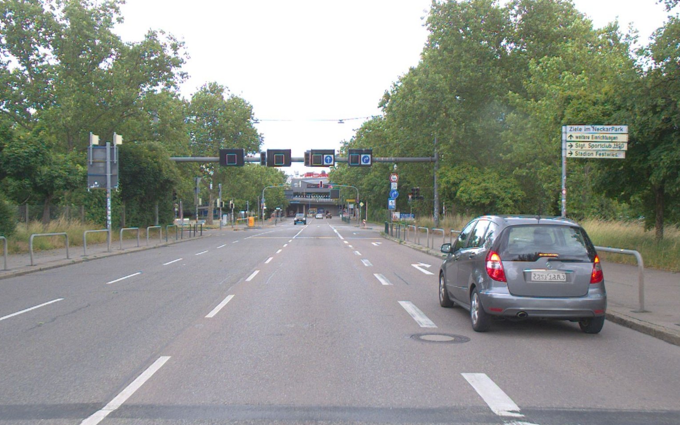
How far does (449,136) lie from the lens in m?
45.2

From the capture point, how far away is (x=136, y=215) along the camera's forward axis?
49.3m

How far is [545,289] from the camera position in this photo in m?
8.93

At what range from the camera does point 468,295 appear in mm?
10688

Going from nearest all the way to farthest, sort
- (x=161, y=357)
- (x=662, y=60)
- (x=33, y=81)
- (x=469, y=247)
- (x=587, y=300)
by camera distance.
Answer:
(x=161, y=357) → (x=587, y=300) → (x=469, y=247) → (x=662, y=60) → (x=33, y=81)

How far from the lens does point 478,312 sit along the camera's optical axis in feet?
33.7

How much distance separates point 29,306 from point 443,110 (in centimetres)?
3607

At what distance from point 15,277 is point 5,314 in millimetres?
7372

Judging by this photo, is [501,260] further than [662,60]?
No

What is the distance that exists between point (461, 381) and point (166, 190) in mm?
45746

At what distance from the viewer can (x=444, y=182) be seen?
45.3 metres

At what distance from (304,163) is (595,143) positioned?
39863 mm

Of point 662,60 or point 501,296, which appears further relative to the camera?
point 662,60

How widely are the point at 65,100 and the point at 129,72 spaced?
3559 millimetres

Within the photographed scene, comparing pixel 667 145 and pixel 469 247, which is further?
pixel 667 145

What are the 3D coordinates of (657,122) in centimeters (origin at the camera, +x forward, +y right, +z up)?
(1757, 773, 209)

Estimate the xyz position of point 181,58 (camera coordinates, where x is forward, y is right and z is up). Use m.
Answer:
(41.57, -9.23, 8.53)

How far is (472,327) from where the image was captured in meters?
9.99

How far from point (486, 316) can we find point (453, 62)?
40.2 metres

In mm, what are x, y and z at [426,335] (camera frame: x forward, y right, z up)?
(9255, 1117, -1516)

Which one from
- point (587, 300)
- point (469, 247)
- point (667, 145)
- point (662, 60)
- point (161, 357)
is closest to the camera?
point (161, 357)

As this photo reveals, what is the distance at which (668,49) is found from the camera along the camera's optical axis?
17.5m

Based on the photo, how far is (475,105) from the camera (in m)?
50.7
